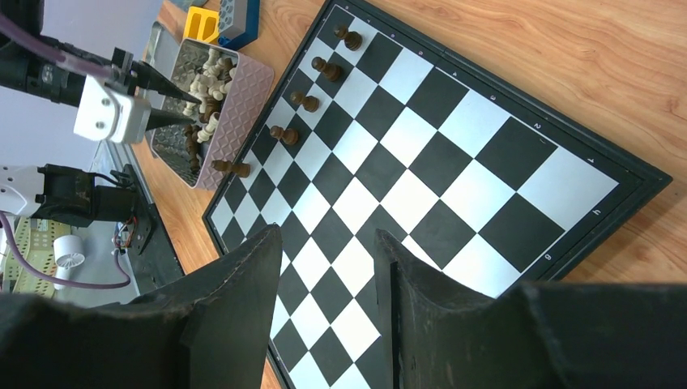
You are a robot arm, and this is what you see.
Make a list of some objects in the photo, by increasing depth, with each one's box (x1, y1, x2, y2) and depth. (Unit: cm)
1. black and white chessboard: [205, 0, 669, 389]; 29.1 cm
2. brown chess piece: [334, 25, 362, 51]; 31.1 cm
3. brown chess piece: [311, 57, 342, 82]; 32.0 cm
4. brown chess piece: [290, 91, 319, 112]; 33.3 cm
5. brown chess piece: [270, 126, 298, 145]; 34.6 cm
6. brown chess piece: [211, 160, 250, 177]; 39.1 cm
7. yellow plastic block: [184, 6, 220, 44]; 53.4 cm
8. white cylindrical object: [53, 235, 85, 268]; 76.9 cm
9. white cylindrical object: [53, 267, 71, 290]; 81.1 cm

